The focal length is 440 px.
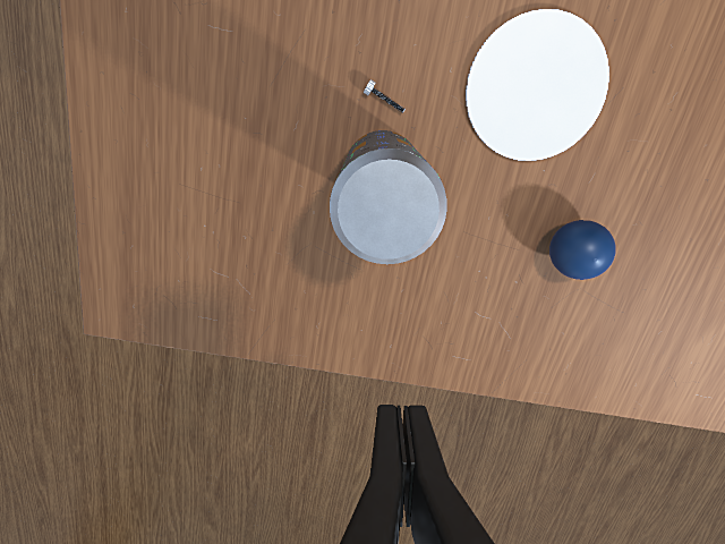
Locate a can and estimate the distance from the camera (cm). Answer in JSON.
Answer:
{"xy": [386, 200], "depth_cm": 19.4}

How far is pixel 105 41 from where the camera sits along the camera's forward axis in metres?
0.294

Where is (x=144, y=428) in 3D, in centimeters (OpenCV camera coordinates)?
(-77.4, 55.7, 156.7)

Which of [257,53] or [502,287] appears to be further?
[502,287]

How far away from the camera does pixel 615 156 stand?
314 millimetres

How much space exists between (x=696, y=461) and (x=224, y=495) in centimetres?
172.1

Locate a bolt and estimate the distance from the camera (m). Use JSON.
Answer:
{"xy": [382, 95], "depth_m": 0.297}

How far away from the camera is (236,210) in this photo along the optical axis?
334mm

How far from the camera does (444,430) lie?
1542mm

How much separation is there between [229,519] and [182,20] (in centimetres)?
186.6

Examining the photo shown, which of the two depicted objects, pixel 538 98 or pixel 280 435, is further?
pixel 280 435

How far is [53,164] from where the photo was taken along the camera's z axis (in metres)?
1.237

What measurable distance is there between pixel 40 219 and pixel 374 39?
54.52 inches

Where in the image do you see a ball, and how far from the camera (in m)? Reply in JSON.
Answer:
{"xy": [582, 249], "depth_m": 0.298}

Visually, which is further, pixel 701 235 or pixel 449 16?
pixel 701 235

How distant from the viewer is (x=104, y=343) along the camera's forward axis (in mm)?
1444

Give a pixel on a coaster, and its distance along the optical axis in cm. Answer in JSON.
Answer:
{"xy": [537, 84], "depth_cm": 29.5}

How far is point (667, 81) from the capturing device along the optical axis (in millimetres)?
296

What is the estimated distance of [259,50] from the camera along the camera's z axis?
11.58 inches

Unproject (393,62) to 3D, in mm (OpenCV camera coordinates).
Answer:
(21, -140, 295)

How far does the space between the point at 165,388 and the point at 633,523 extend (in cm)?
180.2
